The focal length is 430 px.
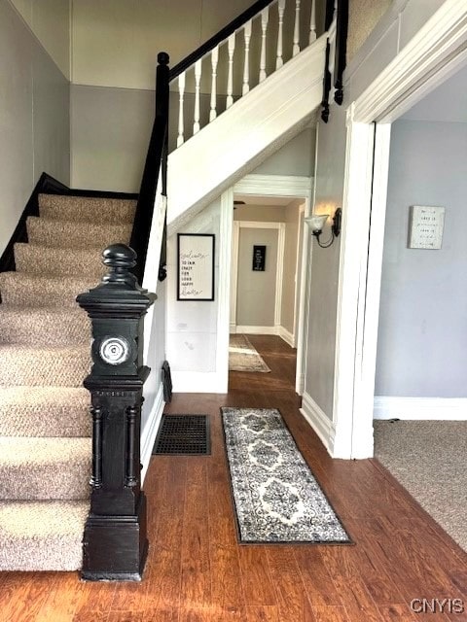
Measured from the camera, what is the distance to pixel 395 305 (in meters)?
3.75

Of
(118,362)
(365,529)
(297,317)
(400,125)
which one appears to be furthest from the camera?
(297,317)

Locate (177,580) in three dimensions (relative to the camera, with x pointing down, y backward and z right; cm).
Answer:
(107, -170, -22)

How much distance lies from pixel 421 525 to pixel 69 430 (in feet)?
5.91

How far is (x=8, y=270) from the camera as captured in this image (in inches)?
111

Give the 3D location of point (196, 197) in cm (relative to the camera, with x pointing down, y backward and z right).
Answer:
(-85, -322, -28)

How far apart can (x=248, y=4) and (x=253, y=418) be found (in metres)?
4.00

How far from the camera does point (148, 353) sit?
2824 millimetres

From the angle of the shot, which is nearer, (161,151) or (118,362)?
(118,362)

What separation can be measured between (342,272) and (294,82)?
154 cm

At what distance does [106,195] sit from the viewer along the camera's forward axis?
375cm

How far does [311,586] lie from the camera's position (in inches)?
66.7

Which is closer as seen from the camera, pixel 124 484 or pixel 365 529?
pixel 124 484

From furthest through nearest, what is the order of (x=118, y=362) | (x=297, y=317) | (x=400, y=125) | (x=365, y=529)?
(x=297, y=317) > (x=400, y=125) > (x=365, y=529) > (x=118, y=362)

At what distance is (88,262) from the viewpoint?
9.54 feet

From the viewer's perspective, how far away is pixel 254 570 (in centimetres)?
178

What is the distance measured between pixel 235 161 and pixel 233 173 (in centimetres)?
9

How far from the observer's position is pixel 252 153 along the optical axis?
3.22 m

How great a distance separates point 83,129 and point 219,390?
2.86 m

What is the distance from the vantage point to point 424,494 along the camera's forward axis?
246cm

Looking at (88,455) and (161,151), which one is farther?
(161,151)

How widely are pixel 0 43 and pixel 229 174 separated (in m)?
1.62

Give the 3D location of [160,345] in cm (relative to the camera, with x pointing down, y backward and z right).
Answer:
(30, -373, -64)
